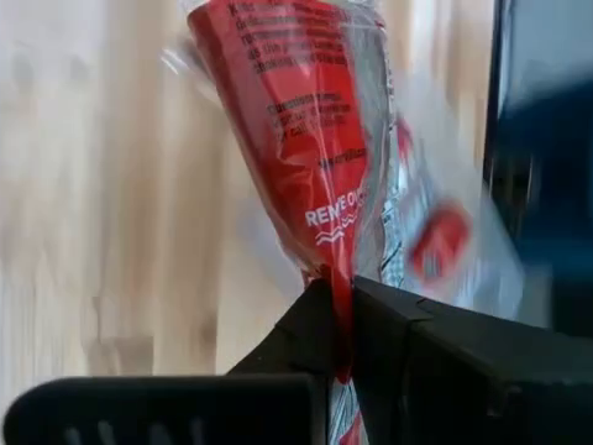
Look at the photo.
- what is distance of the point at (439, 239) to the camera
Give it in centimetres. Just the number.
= 39.5
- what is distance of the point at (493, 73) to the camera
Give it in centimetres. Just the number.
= 46.4
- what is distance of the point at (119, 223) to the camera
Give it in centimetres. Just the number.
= 25.1
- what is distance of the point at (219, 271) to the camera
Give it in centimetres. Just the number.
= 29.1
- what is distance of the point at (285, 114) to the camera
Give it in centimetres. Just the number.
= 10.2
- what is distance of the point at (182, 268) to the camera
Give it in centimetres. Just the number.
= 27.4
